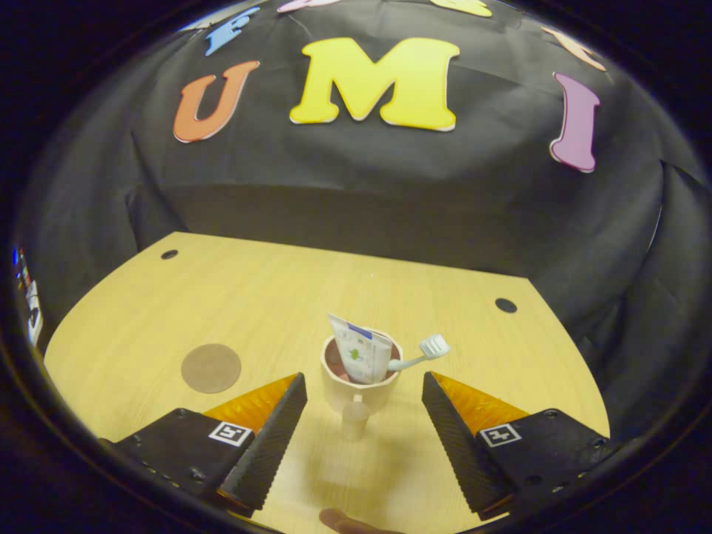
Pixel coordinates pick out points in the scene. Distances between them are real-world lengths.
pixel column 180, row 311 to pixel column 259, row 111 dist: 53.1 centimeters
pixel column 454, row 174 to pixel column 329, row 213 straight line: 28.9 centimeters
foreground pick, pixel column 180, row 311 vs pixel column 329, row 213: pixel column 180, row 311
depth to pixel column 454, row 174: 41.7 centimeters
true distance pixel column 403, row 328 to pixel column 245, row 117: 65.0 centimeters
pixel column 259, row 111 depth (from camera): 42.0 centimeters
